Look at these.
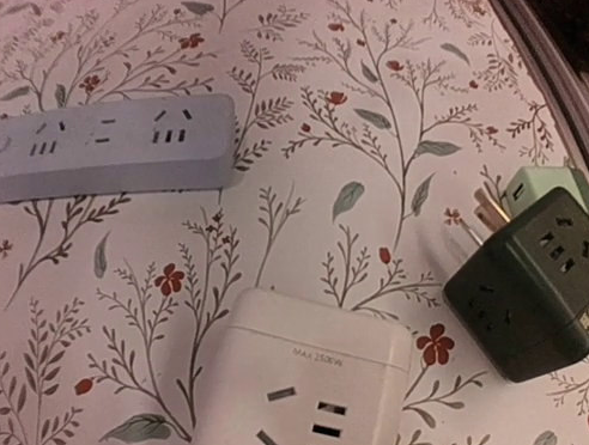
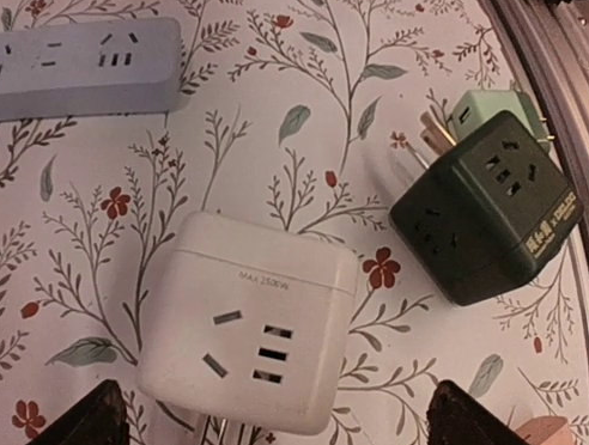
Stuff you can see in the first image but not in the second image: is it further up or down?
Up

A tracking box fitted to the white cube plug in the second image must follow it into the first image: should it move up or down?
Down

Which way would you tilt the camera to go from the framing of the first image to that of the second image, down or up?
Down

